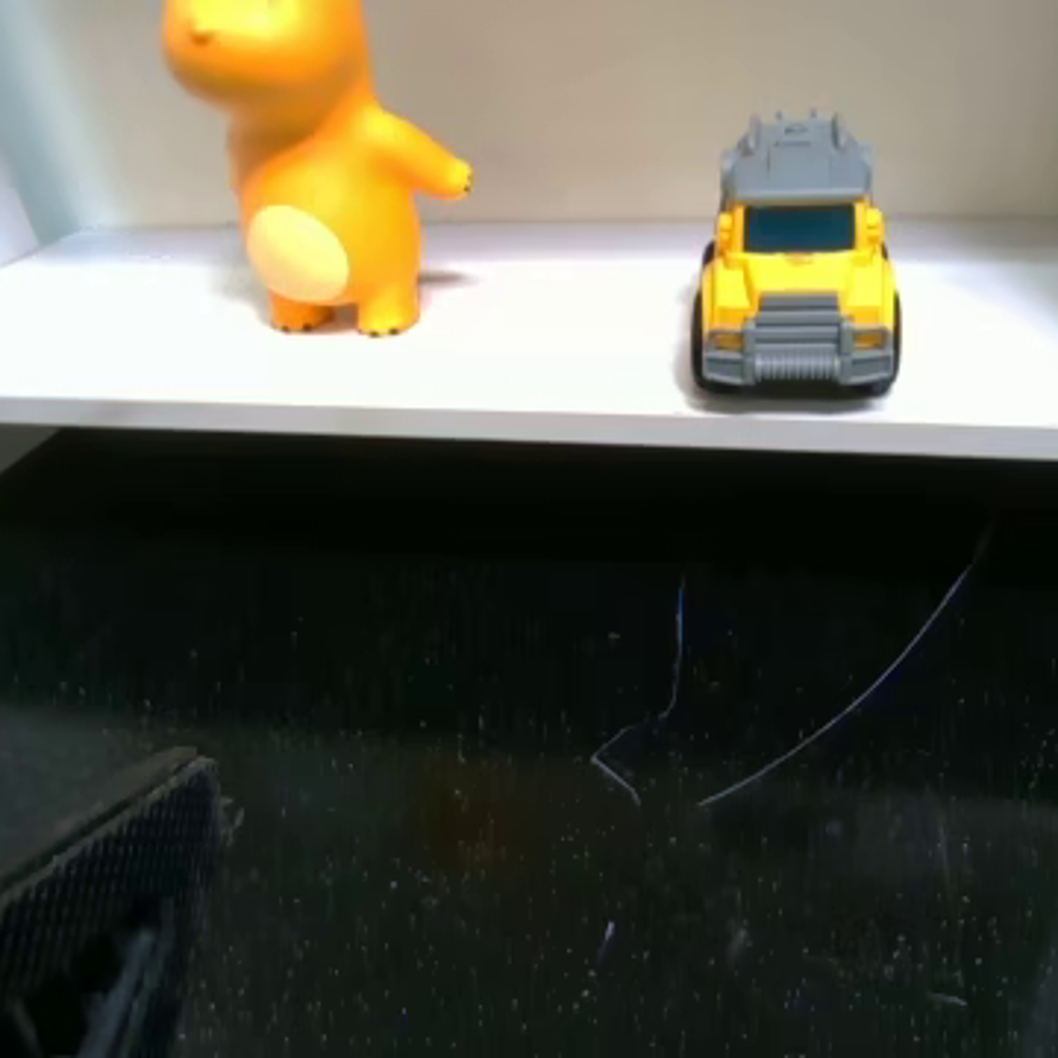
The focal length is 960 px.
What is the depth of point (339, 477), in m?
0.462
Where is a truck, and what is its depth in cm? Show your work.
Location: (800, 263)
Endpoints: (707, 251), (889, 259)
Size in pixels = sqrt((889 - 707)^2 + (259 - 251)^2) = 182 px
True size ≈ 5.3 cm
Depth = focal length * true size / size in pixels = 960 * 5.3 / 182 = 28.0 cm
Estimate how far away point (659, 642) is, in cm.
34.6
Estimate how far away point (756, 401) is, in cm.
29.8
